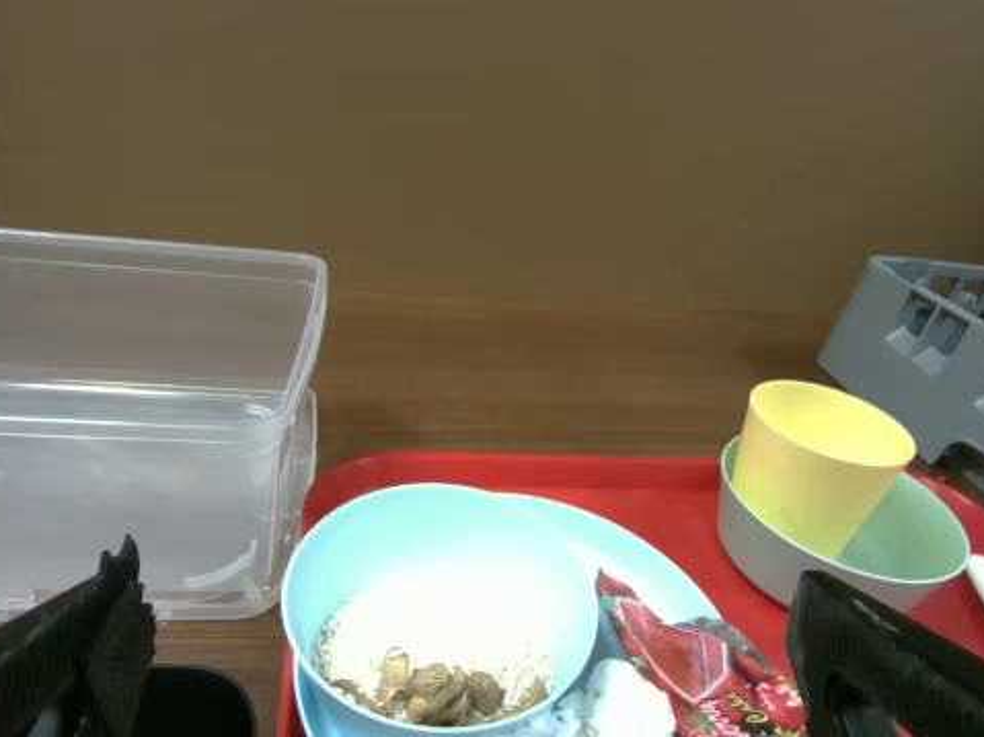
Q: Report the horizontal and vertical correction that brings the gripper in line with the red snack wrapper at pixel (699, 657).
A: Right by 0.097 m, down by 0.159 m
Q: My fingers vs the light blue plate at pixel (613, 551): how far apart, left to right?
A: Right by 0.073 m
Q: How far is the red snack wrapper at pixel (699, 657) from me, looking through this camera?
A: 0.278 m
Q: How far in front of the end effector tip, along its axis, is the light blue plate at pixel (613, 551)?
A: 0.192 m
